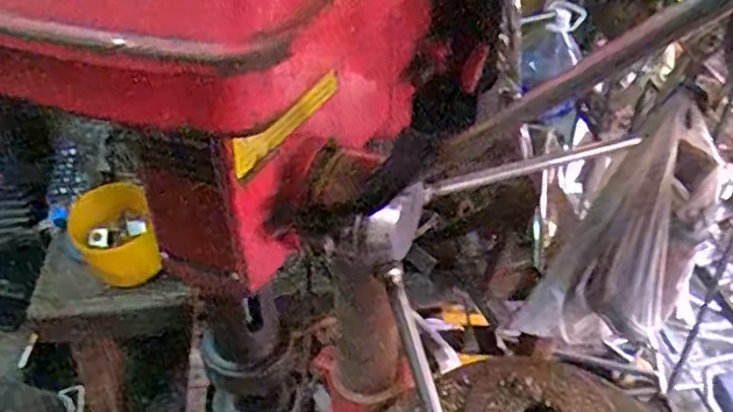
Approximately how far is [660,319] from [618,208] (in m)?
0.168

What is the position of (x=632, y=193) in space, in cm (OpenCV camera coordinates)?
(33.2, -1.5, 85.3)

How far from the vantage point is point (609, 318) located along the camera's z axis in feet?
2.974

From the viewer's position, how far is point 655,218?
84.8 cm

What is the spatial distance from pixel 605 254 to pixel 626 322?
9.9cm

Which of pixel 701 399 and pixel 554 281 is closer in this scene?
pixel 554 281

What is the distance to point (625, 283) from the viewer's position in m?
0.879

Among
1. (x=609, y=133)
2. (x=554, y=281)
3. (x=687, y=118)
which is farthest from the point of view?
(x=609, y=133)

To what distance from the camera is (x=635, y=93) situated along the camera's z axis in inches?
41.99

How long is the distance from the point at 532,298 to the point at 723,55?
42.6cm

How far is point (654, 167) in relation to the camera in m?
0.832

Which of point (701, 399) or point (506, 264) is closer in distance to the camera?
point (506, 264)

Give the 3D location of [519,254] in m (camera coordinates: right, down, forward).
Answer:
(0.216, 0.068, 0.962)

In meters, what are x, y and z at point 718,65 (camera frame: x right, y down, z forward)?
(0.491, -0.195, 0.956)

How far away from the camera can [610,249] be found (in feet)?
2.877

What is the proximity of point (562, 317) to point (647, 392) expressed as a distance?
11.71 inches

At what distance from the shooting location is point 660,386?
1122mm

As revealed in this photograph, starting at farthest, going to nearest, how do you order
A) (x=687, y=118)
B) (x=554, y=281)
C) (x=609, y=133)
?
(x=609, y=133) → (x=554, y=281) → (x=687, y=118)

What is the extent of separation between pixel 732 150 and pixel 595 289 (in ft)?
0.979

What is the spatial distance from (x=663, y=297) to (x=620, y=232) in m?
0.109

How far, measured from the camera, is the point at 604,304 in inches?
35.22

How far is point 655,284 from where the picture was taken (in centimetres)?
88.0

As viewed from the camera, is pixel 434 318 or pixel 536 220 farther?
pixel 434 318
